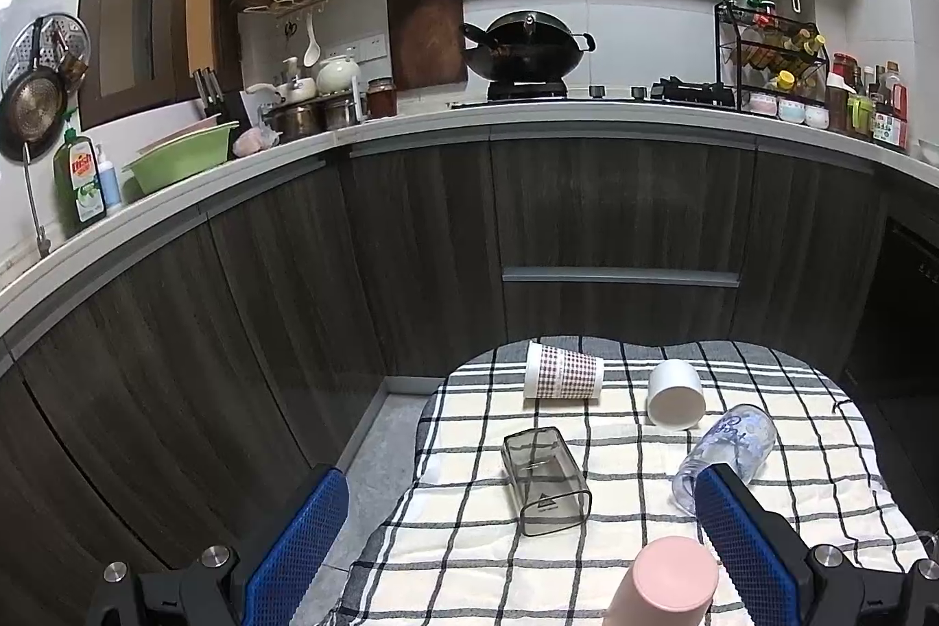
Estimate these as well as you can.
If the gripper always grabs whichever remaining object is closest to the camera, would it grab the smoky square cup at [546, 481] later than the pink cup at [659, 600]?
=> Yes.
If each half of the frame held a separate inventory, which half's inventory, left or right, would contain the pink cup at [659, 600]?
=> Right.
